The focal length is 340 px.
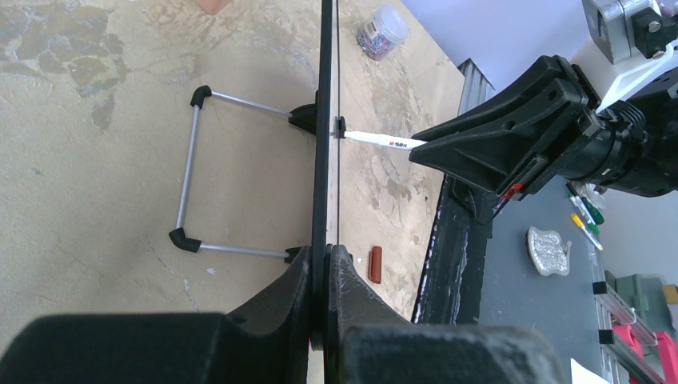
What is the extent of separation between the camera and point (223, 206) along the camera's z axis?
12.18 inches

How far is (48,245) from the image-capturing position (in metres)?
0.226

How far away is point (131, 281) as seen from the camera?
9.75 inches

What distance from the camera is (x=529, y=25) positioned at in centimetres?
67.1

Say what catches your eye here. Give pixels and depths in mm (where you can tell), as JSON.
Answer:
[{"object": "marker", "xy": [388, 142], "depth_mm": 291}, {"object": "wire stand", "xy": [189, 168]}]

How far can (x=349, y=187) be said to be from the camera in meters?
0.413

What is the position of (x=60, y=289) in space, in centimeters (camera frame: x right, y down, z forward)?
(-18.6, 6.1, 22.2)

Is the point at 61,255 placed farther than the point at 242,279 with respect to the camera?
No

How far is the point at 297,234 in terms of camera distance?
349 mm

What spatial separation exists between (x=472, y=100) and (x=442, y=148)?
48.5 cm

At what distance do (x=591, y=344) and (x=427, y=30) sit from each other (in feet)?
2.403

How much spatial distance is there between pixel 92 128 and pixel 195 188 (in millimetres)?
87

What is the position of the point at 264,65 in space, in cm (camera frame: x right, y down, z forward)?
(-9.2, -15.0, 39.3)

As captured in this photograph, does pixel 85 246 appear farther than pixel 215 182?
No

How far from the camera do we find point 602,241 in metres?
1.046

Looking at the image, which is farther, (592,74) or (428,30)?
(428,30)

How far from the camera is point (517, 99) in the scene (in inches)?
10.20

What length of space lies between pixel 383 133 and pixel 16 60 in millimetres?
381
